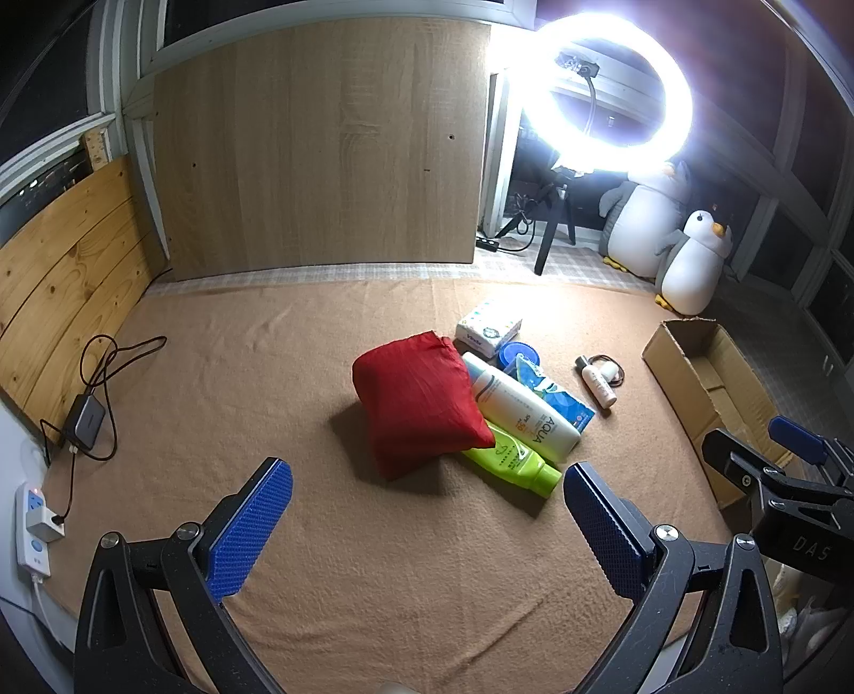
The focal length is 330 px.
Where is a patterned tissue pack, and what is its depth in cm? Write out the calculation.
Pixel: (489, 324)
Edges: (472, 309), (505, 344)
Span in the image = √((505 − 472)² + (344 − 309)²) = 48 px
Physical span ≈ 6.5 cm
Distance = focal length × physical span ÷ span in the image = 330 × 6.5 ÷ 48 = 44.7 cm
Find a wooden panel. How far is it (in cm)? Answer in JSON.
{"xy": [321, 149], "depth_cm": 41.9}
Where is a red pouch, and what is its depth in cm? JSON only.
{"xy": [418, 401], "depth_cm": 28.9}
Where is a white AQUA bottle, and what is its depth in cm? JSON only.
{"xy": [521, 409], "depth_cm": 32.9}
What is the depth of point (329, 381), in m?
0.38
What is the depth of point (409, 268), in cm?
55.3
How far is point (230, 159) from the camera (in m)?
0.40
